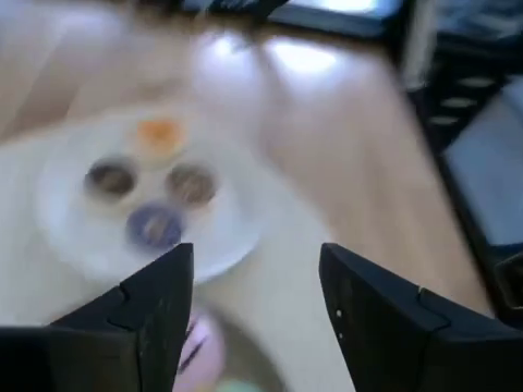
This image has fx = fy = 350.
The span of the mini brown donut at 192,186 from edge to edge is 4.3 centimeters.
